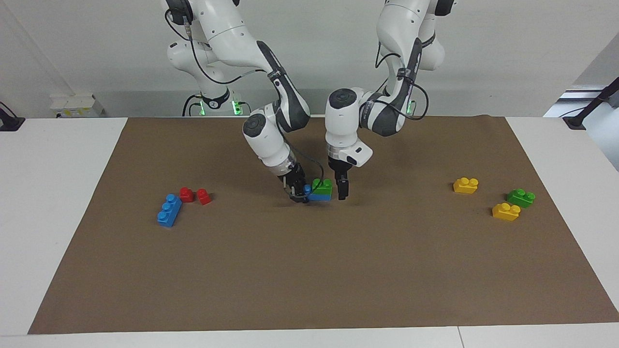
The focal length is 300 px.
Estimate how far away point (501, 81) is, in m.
1.928
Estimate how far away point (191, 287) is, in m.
0.840
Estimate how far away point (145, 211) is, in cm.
97.4
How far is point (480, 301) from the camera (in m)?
0.827
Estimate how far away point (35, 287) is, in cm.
82.9
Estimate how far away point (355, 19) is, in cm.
156.0
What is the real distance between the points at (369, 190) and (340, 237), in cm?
21.2
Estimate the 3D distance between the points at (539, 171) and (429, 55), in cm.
59.4
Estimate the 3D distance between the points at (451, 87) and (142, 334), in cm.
205.8
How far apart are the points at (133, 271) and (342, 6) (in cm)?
146.2
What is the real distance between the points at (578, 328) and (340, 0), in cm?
156.4
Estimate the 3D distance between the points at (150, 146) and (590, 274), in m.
1.523
